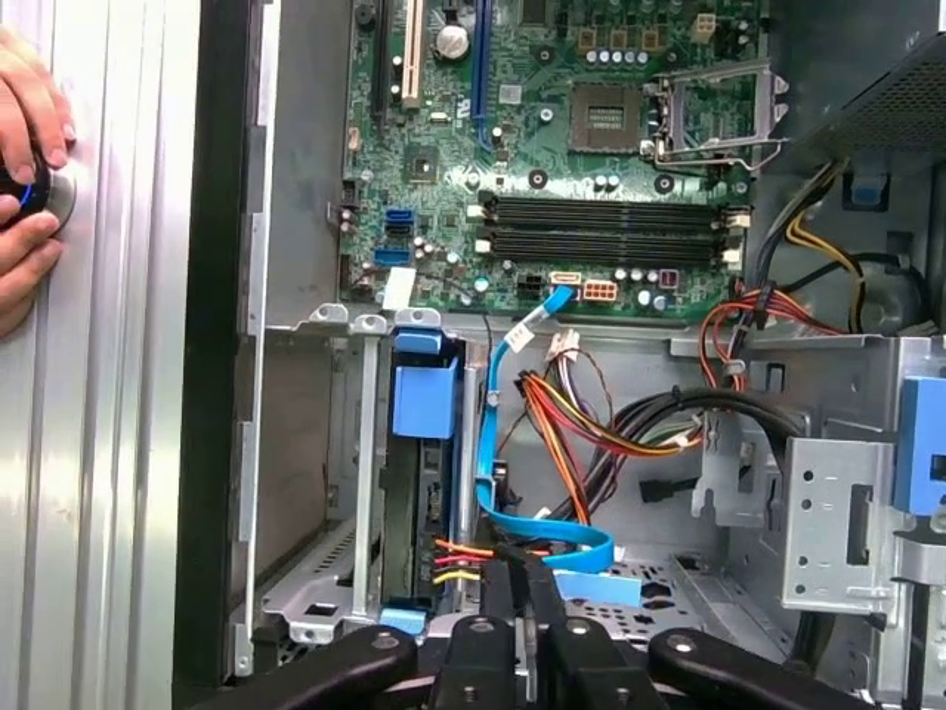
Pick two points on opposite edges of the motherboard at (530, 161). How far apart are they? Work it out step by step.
True span ≈ 24.9 cm
Edge pixels: (346, 161), (766, 161)
Span in the image = 766 - 346 = 420 px
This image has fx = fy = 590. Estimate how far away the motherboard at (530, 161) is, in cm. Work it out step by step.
Distance = focal length * true span / span in the image = 590 * 24.9 / 420 = 35.0 cm
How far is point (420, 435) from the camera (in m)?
0.221
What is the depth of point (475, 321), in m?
0.365
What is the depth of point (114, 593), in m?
0.403
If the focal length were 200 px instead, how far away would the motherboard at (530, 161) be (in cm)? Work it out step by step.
Distance = focal length * true span / span in the image = 200 * 24.9 / 420 = 11.9 cm
